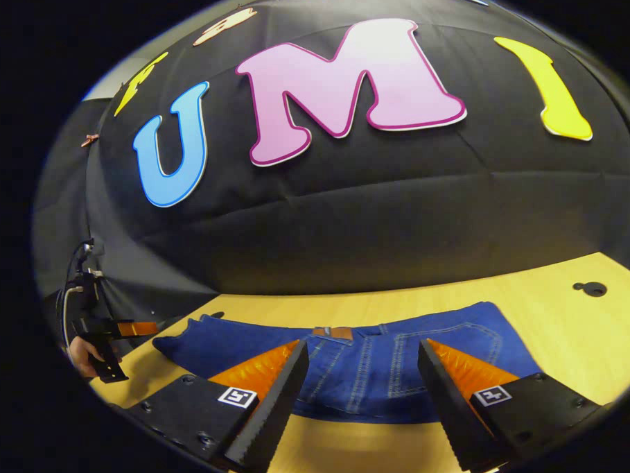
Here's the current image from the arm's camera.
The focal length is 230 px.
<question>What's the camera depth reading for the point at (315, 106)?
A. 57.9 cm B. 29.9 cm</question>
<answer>B</answer>
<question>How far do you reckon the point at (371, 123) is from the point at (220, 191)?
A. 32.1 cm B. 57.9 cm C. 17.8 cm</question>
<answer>A</answer>
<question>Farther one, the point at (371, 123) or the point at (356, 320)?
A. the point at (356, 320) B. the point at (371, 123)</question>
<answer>A</answer>
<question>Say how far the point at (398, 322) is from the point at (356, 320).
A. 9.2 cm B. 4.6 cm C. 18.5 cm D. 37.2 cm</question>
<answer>A</answer>
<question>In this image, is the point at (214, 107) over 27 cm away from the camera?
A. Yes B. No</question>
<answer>A</answer>
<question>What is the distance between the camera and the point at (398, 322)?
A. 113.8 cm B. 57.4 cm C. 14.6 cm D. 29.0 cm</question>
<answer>D</answer>
